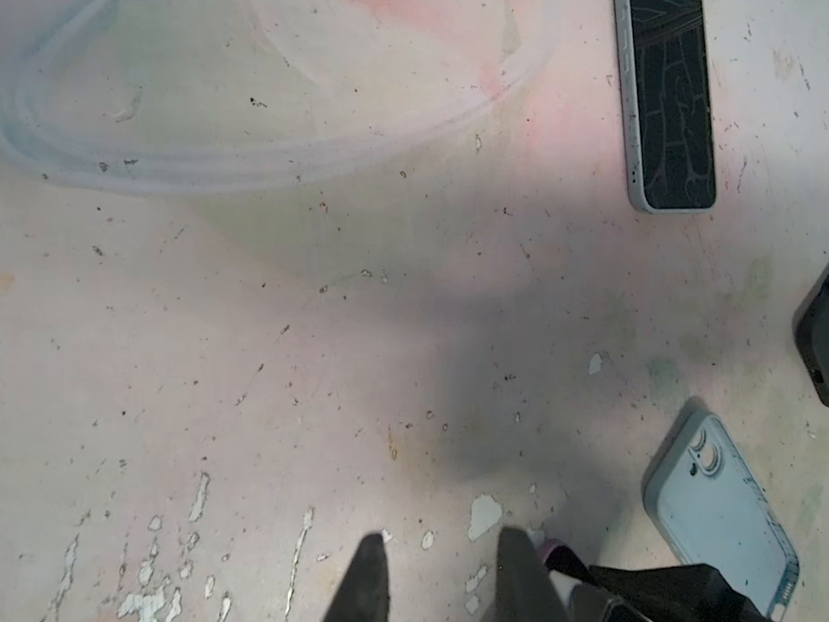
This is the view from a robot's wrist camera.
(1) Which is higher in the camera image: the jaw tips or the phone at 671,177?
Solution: The phone at 671,177.
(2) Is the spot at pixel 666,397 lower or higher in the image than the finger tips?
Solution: Higher.
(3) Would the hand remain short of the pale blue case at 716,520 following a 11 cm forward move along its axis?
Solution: Yes.
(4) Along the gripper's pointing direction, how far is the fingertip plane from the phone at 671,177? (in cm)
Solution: 27.0
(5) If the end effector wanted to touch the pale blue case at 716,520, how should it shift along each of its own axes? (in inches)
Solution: right by 7.1 / down by 9.1 / forward by 7.2
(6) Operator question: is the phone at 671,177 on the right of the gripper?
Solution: Yes.
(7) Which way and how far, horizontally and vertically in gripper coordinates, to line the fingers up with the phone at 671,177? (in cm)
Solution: right by 15.2 / down by 4.5
